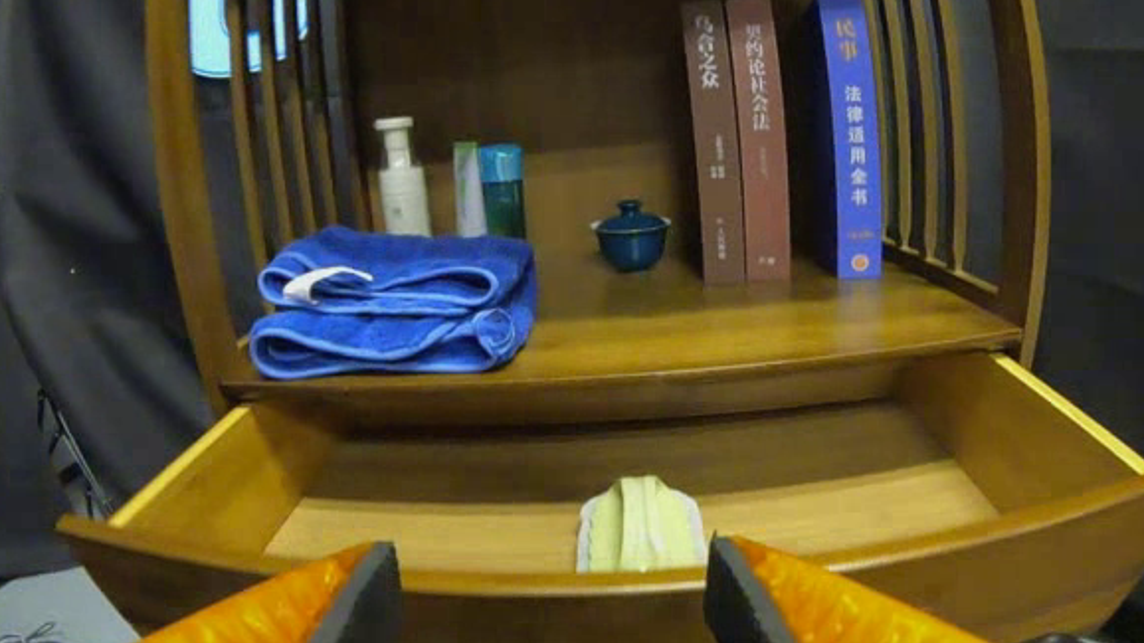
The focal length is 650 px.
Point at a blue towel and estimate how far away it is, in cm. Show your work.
Location: (442, 275)
Opposite edges: (264, 267), (525, 277)
Size in the image = sqrt((525 - 264)**2 + (277 - 267)**2) = 261 px
Real size ~ 17.3 cm
Depth = focal length * real size / size in the image = 650 * 17.3 / 261 = 43.1 cm
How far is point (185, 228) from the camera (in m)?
0.363
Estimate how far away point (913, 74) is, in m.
0.458
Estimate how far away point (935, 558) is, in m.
0.176
